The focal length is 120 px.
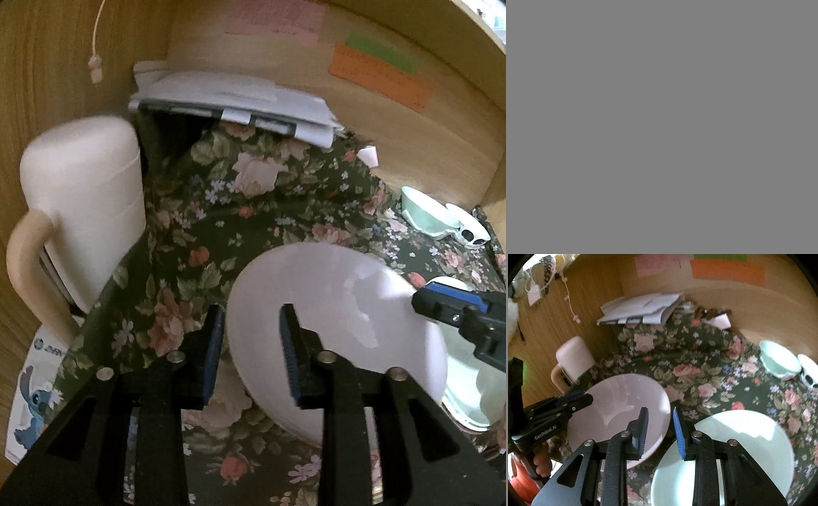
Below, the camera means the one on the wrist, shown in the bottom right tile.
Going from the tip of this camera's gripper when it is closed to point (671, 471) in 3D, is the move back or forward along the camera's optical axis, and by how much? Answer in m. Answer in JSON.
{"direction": "back", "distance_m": 0.022}

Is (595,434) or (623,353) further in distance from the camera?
(623,353)

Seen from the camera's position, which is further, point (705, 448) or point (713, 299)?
point (713, 299)

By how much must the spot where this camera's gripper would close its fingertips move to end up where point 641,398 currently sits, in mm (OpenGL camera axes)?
(-27, 14, -44)

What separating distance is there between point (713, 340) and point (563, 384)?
367 mm

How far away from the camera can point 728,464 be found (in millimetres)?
47

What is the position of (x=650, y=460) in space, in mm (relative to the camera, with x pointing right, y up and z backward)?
(-12, -108, -141)

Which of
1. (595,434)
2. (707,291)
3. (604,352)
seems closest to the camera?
(595,434)

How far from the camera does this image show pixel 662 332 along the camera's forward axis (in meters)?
0.250

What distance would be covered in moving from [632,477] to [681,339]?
0.274 meters

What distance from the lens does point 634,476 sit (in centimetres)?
12.6

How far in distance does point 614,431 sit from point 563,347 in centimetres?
20.9

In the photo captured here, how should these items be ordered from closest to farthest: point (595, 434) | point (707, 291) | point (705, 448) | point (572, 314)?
point (705, 448) < point (595, 434) < point (572, 314) < point (707, 291)

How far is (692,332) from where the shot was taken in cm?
23.6

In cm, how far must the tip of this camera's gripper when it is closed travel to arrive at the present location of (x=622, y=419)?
7.6

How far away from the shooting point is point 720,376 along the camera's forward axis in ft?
0.747

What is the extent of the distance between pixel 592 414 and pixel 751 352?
0.396 meters

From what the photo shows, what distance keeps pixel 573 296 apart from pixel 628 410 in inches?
13.10

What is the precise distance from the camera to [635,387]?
0.179 m

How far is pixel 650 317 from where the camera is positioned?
0.204 m

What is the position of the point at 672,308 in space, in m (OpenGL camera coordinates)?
(0.029, 0.162, -0.223)

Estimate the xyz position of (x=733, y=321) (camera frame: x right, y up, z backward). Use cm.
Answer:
(21.4, 17.7, -26.6)

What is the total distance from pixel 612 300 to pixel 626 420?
1.266 ft

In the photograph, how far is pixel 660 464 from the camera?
0.110 m

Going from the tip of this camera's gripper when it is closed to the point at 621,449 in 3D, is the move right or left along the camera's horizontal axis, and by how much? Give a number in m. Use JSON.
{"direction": "left", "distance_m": 0.024}

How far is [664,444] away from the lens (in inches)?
6.16

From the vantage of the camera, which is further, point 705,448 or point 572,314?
point 572,314
